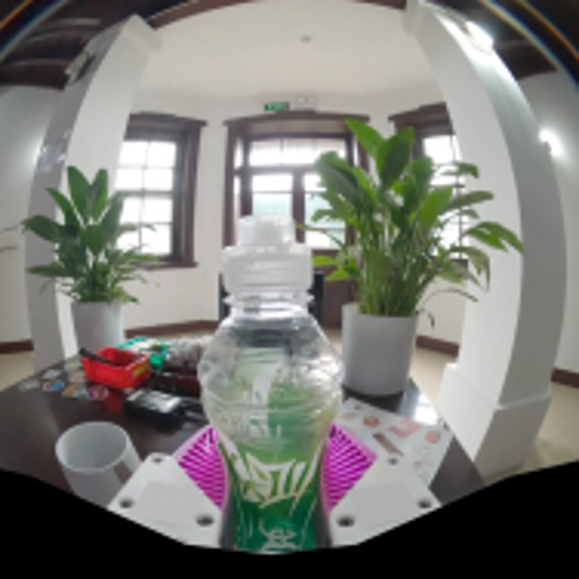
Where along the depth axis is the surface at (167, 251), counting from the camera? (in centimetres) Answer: about 321.9 centimetres
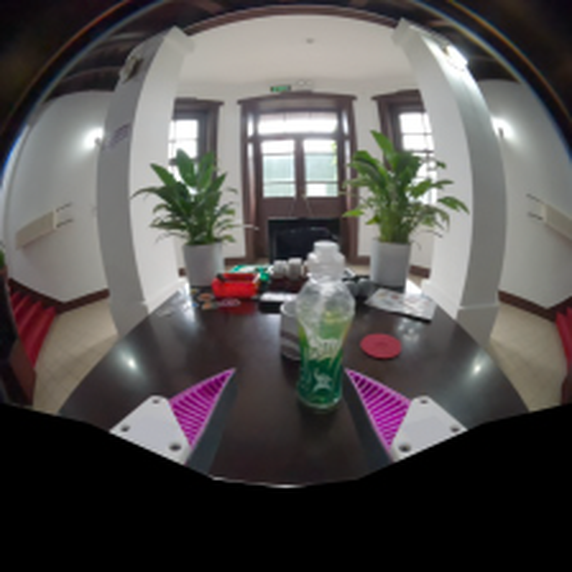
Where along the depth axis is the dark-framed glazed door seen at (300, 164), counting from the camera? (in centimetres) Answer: about 331.9 centimetres
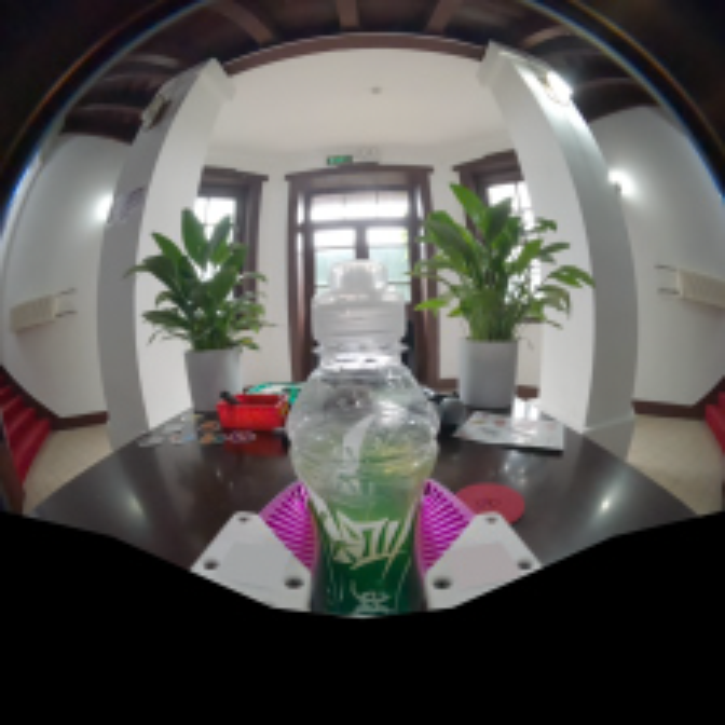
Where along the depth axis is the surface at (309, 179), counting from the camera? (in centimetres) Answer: about 300.4 centimetres
